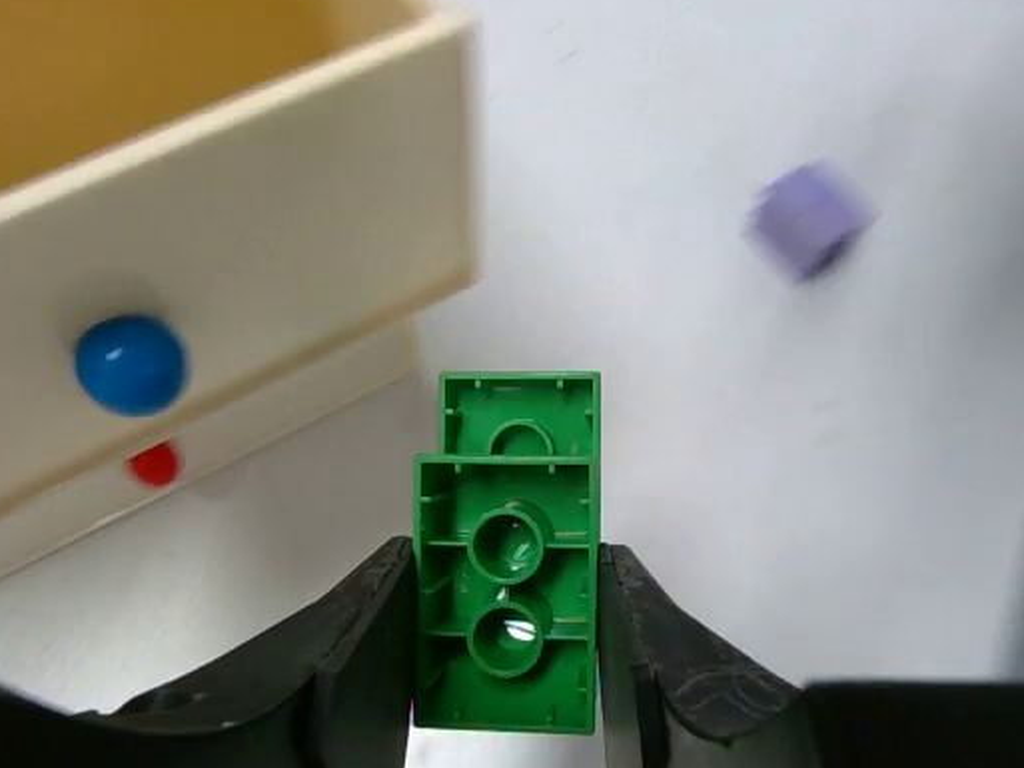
Which vertical rule-of-thirds line is the lavender lego at (807,216) farther from: left or right?
Left.
In 'the lavender lego at (807,216) is ___ the camera than the dark green lego at (510,489)', which phrase, farther from or closer to, would make the sentence wrong?
Closer to.
If this image had been mistakenly mirrored left-to-right, on which side of the lavender lego at (807,216) would the dark green lego at (510,489) appear, left or right?
Right.
If they were exactly equal in size, which would fill less of the frame: the dark green lego at (510,489) or the lavender lego at (807,216)?
The lavender lego.
Taking the top-left corner as the origin, which would have the maximum y pixel coordinate, the lavender lego at (807,216) or the dark green lego at (510,489)?
The dark green lego.
